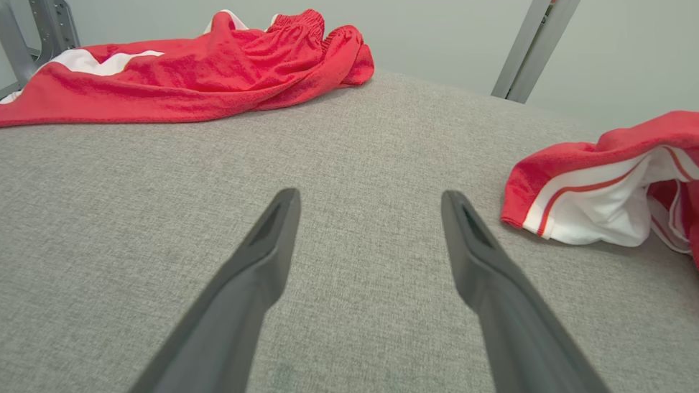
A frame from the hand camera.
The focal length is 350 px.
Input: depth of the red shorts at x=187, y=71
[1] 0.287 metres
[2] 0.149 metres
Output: 1
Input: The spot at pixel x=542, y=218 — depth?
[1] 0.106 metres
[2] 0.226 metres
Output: 2
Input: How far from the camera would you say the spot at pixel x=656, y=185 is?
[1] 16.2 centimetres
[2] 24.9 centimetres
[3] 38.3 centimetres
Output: 2
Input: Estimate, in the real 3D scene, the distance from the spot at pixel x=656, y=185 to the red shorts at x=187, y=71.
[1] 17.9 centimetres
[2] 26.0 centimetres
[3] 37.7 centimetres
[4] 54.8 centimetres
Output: 3
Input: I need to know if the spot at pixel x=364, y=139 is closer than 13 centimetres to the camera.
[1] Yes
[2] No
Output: 2
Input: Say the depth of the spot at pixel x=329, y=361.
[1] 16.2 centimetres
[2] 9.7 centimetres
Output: 1
